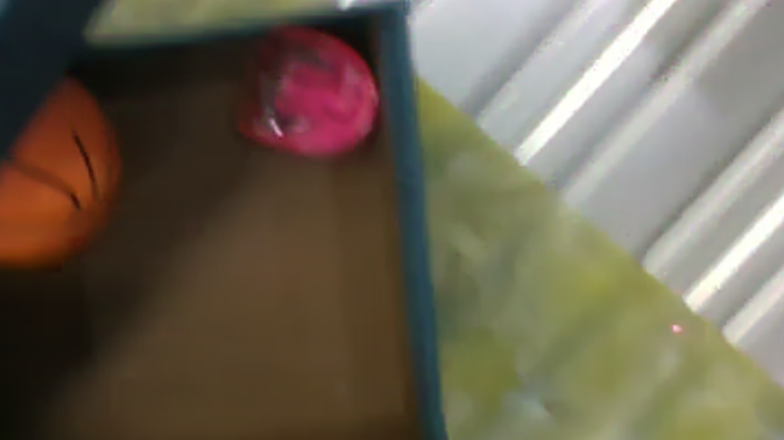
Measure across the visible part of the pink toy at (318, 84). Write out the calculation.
Actual span ≈ 3.9 cm
Edge pixels: (301, 153), (331, 35)
Span in pixels = √((331 - 301)² + (153 - 35)²) = 122 px
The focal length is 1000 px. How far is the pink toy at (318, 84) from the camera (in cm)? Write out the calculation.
Distance = focal length × actual span / span in pixels = 1000 × 3.9 / 122 = 32.0 cm
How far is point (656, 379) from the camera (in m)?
0.36
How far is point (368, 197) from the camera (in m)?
0.34
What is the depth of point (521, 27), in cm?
34.0
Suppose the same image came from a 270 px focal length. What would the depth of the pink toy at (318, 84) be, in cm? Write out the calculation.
Distance = focal length × actual span / span in pixels = 270 × 3.9 / 122 = 8.6 cm
